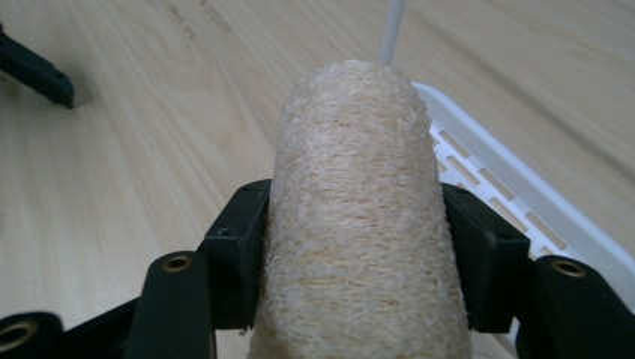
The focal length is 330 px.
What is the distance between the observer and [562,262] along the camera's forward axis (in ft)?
0.21

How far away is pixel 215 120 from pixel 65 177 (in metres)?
0.09

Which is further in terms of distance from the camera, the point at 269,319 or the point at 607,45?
the point at 607,45

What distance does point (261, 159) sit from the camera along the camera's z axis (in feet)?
0.61

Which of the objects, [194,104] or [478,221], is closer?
[478,221]

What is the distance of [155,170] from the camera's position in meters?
0.18

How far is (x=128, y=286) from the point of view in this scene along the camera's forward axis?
0.485 ft

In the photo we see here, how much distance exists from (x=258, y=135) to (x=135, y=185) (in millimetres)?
72

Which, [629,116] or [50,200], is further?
[629,116]

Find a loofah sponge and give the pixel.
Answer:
(358, 218)

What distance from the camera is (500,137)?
0.20 m

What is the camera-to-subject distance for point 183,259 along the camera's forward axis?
65 mm

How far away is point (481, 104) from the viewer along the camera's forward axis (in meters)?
0.21

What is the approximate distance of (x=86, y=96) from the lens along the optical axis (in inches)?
8.34

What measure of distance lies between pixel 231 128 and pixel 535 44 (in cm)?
23.0

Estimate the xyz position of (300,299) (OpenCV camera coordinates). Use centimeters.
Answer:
(-0.3, 2.3, 6.2)

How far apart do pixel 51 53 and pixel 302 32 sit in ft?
0.60

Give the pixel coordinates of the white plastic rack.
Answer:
(518, 203)

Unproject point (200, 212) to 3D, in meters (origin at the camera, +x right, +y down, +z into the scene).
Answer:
(-0.060, 0.017, 0.168)
